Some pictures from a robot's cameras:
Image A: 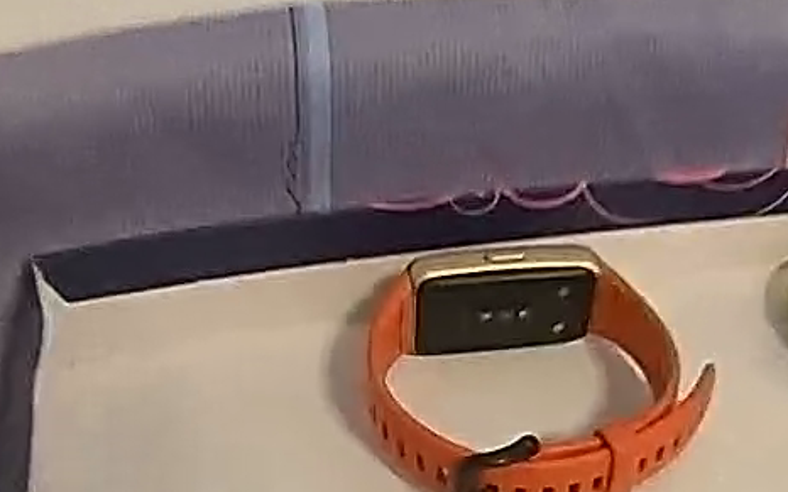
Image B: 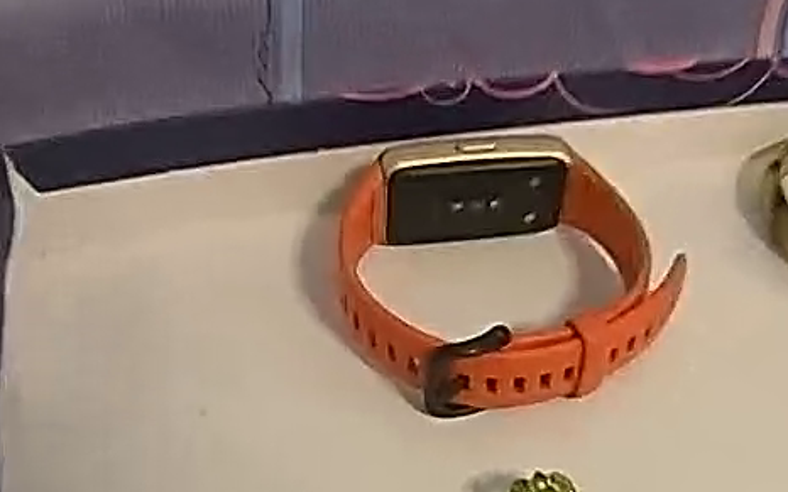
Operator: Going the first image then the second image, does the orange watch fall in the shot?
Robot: no
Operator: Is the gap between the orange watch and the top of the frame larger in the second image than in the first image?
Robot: no
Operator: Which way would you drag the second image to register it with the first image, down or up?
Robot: down
